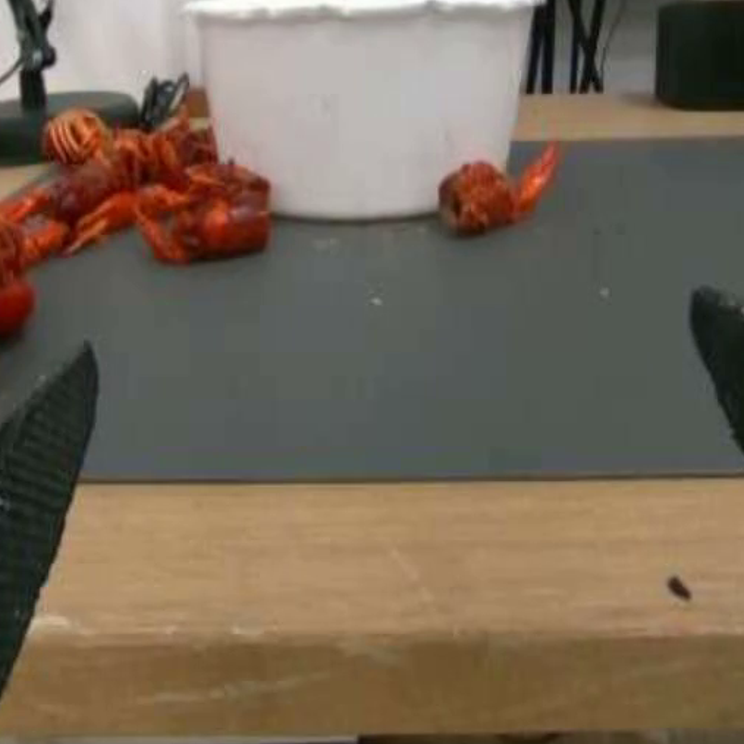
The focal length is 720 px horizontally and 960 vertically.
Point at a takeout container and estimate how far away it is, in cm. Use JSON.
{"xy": [352, 96], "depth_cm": 37.1}
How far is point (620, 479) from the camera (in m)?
0.20
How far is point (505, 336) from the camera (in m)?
0.28
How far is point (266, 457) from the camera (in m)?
0.22
